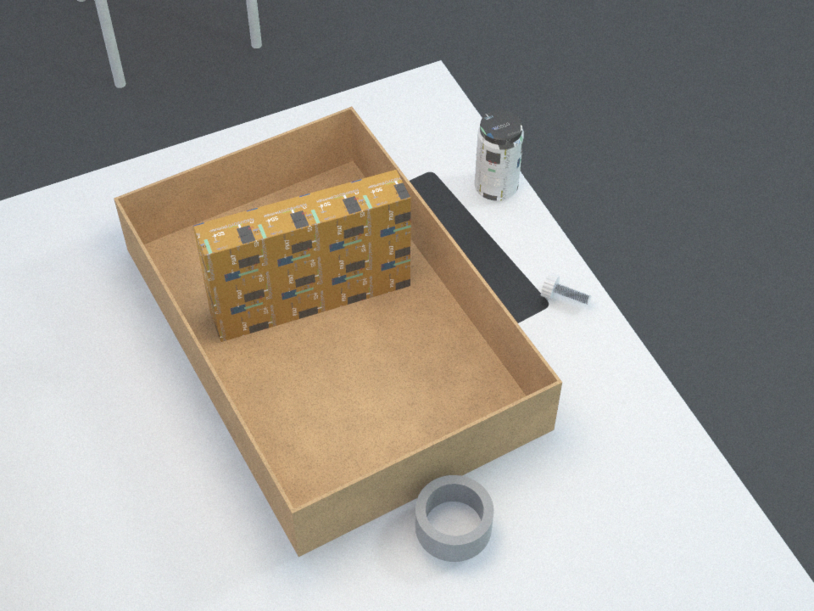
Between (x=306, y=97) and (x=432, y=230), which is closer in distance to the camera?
(x=432, y=230)

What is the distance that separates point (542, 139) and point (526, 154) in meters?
0.069

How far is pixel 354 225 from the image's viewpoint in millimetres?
1790

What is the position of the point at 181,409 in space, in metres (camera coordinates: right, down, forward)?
(-0.321, 0.147, 1.816)

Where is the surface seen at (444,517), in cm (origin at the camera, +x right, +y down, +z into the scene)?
(5.1, 28.3, 171.3)

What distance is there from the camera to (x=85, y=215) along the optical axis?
2038mm

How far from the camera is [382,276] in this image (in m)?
1.903

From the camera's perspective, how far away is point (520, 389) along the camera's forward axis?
6.016ft

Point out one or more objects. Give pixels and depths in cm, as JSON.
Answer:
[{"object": "box", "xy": [306, 255], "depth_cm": 180.1}]

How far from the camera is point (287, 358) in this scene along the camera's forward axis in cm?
186.6

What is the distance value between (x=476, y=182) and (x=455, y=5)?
163.5cm

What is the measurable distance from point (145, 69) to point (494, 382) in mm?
1908

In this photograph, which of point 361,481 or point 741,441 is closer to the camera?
point 361,481

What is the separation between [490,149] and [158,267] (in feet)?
1.776

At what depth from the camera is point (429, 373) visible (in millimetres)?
1850

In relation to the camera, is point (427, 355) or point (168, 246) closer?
point (427, 355)

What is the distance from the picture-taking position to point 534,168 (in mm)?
3182

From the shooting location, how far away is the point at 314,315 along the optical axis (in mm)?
1914
